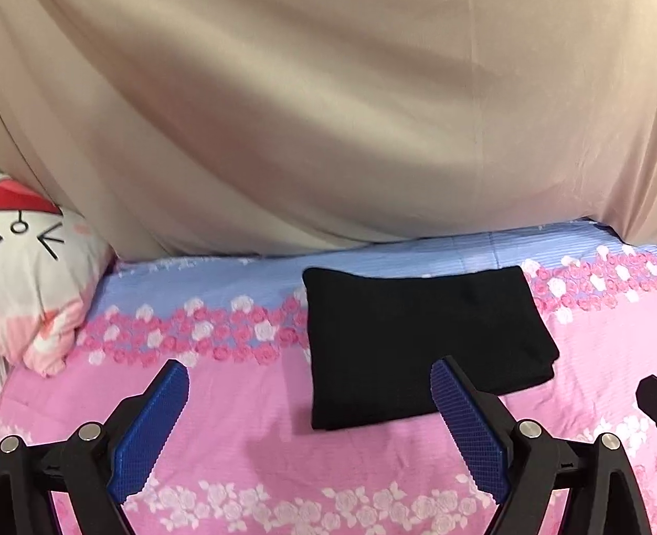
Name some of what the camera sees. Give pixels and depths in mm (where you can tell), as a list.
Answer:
- pink rose-print bedsheet [257,426]: 347 mm
- cat-face pillow [16,263]
- beige curtain [309,79]: 288 mm
- black pants [420,342]: 393 mm

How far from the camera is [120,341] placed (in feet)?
1.52

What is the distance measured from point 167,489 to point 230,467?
88 millimetres

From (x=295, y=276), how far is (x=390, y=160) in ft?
0.86

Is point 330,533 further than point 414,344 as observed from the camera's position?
No

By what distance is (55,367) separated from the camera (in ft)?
1.36

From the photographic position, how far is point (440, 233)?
19.67 inches

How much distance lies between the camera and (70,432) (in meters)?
0.33

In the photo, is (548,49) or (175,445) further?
(175,445)

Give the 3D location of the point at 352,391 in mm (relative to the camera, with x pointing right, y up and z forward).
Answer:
(28, -137, 342)

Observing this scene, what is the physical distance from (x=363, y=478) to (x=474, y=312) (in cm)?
26.3

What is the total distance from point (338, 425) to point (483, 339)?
0.22 m

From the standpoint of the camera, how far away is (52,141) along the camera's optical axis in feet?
1.18

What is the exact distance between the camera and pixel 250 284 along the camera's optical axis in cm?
53.5

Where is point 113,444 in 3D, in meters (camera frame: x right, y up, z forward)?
(-0.054, -0.045, 0.060)

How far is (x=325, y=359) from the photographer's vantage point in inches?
14.85

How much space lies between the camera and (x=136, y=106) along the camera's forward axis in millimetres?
331

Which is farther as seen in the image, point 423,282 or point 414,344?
point 423,282
